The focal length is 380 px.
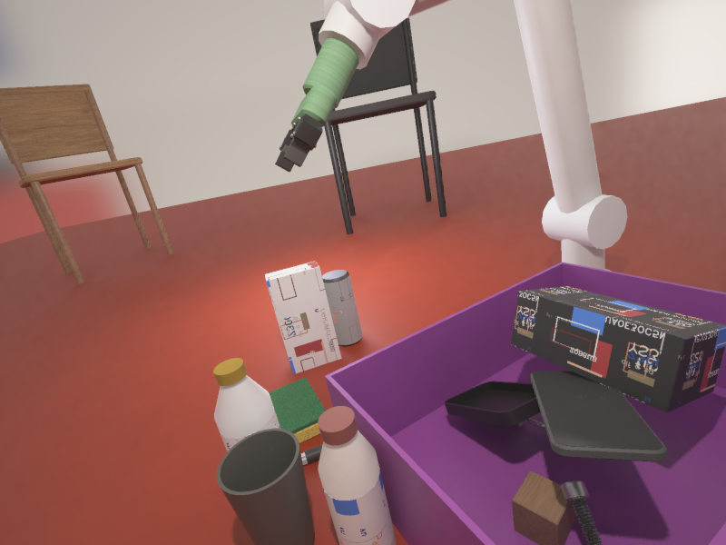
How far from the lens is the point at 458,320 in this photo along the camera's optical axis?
1.606ft

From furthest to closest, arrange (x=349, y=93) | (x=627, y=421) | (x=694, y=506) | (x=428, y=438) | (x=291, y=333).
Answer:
(x=349, y=93), (x=291, y=333), (x=428, y=438), (x=694, y=506), (x=627, y=421)

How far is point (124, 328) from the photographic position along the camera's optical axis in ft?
3.348

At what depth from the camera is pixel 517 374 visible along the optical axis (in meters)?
0.536

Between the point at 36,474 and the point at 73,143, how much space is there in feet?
6.175

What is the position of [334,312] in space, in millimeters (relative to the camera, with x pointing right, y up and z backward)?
(-51, -70, -682)

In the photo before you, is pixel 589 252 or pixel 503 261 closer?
pixel 589 252

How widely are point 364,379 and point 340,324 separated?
0.259m

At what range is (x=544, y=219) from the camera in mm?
701

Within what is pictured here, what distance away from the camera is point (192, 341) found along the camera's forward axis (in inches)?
33.86

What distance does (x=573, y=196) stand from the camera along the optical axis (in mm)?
632

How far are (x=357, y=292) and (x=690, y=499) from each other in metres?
0.698

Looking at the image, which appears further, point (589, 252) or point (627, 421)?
point (589, 252)

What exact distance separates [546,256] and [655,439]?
0.724m

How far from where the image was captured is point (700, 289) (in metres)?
0.433

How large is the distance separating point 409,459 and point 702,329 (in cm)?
27.2

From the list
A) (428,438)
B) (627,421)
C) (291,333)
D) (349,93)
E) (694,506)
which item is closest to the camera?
(627,421)

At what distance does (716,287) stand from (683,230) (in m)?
0.338

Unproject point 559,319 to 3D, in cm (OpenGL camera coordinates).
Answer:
(19.8, -4.7, -38.8)

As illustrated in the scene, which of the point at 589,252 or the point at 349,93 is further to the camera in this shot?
the point at 349,93

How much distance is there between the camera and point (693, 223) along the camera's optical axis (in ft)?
3.108

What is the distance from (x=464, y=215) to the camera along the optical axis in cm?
147.5

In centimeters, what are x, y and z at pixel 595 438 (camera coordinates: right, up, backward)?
(16.6, -11.8, -27.5)
